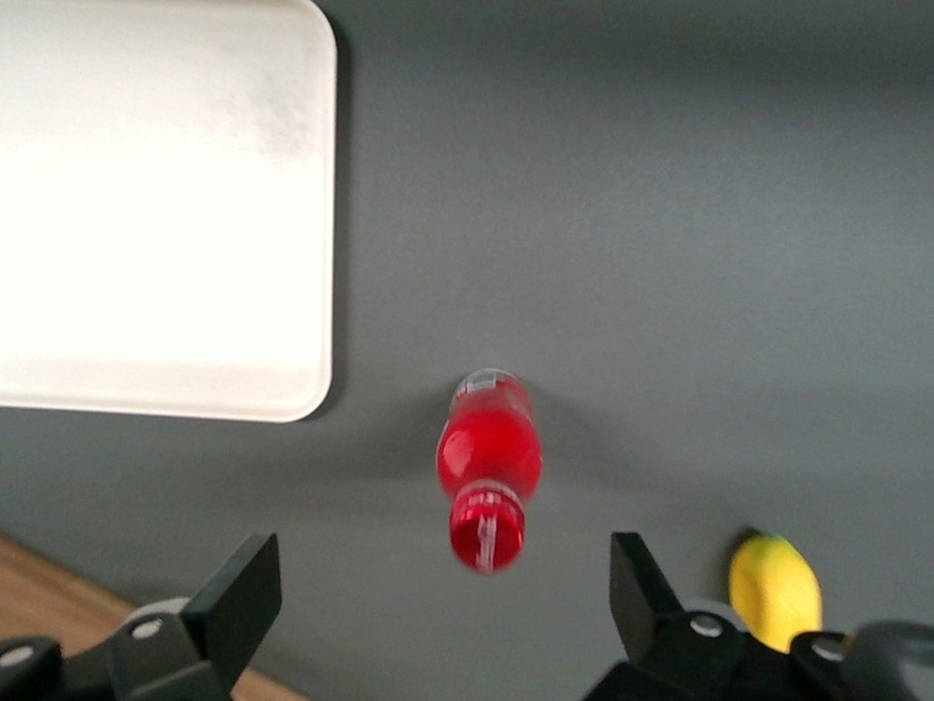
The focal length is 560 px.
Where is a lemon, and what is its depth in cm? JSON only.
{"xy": [774, 592], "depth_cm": 35.3}
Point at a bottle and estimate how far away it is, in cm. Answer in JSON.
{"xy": [489, 465], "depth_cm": 23.8}
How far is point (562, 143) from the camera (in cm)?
35.5
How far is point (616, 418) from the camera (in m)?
0.38
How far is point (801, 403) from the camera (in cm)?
38.0
